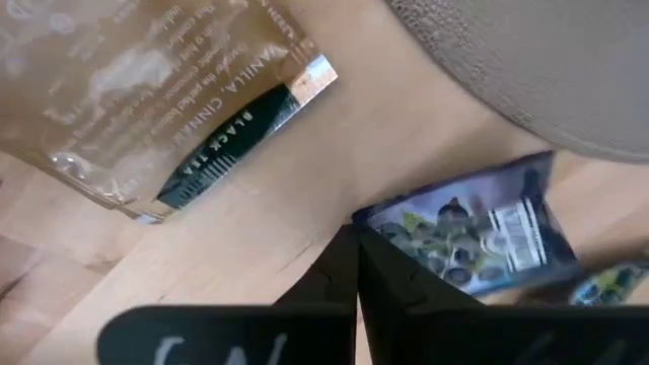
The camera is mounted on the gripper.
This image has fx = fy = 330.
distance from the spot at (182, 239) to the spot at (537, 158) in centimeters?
10.4
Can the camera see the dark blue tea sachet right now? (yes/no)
Yes.
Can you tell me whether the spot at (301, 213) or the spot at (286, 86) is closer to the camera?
spot at (286, 86)
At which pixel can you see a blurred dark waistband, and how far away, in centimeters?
No blurred dark waistband in view.
